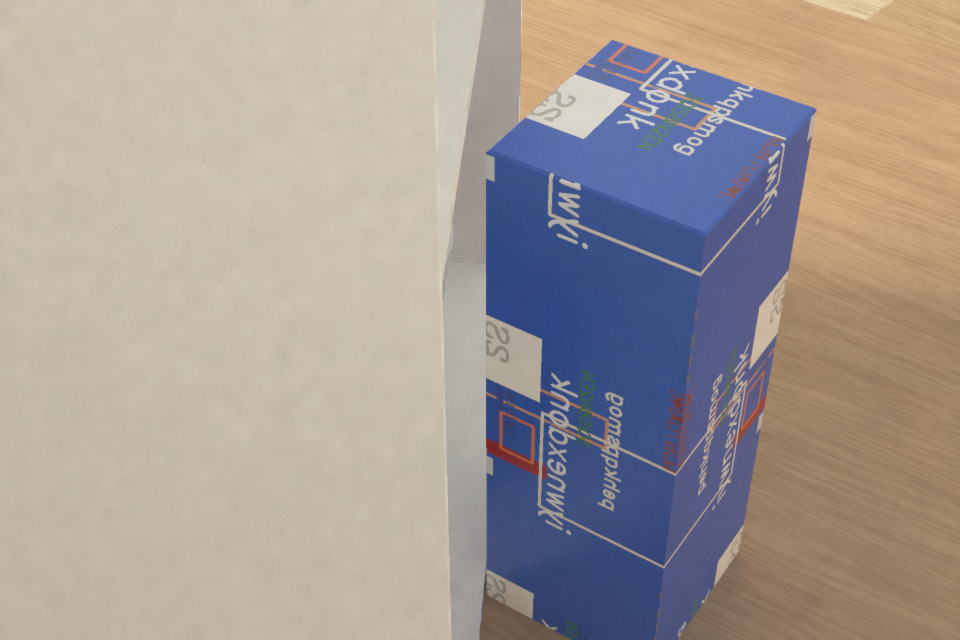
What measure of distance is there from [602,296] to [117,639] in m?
0.168

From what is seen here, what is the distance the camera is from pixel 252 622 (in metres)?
0.401

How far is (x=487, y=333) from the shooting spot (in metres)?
0.487

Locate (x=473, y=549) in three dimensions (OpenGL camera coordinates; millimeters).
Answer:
(-3, -90, -590)

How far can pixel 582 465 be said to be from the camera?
499 mm

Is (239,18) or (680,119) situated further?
(680,119)

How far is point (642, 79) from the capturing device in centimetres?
46.6

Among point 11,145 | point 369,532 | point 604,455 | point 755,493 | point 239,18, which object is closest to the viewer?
point 239,18

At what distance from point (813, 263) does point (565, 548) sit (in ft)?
0.845

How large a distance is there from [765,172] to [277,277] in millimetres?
174

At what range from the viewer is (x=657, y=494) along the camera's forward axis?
485 mm

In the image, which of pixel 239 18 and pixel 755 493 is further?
pixel 755 493

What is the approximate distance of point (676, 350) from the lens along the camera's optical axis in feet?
1.450

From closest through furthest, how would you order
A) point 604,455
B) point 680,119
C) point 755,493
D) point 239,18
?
point 239,18
point 680,119
point 604,455
point 755,493

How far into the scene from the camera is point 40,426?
1.167ft

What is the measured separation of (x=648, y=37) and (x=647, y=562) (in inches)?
17.52

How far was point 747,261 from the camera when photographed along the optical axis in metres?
0.453

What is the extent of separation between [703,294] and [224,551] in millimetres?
151

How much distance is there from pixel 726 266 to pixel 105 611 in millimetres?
198

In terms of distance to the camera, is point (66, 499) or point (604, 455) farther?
point (604, 455)

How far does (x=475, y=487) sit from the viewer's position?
0.613m

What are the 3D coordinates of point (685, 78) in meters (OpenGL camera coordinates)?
(0.064, 0.075, -0.466)

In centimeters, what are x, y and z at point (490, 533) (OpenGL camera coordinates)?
(0.4, -7.8, -55.3)
